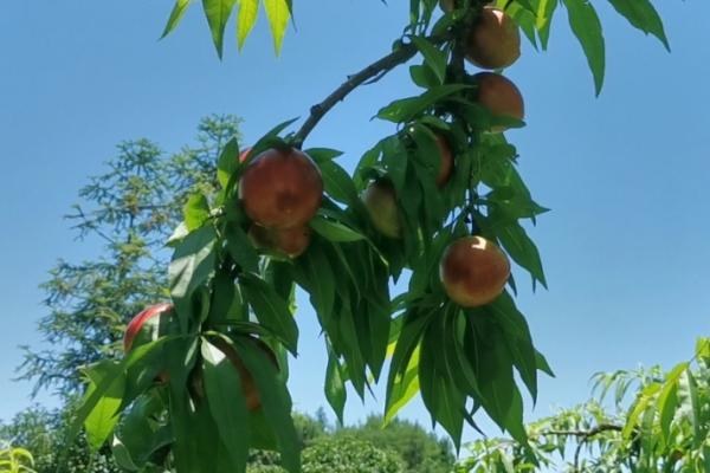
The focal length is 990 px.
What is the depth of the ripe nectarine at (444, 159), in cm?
71.8
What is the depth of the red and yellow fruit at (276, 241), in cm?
65.9
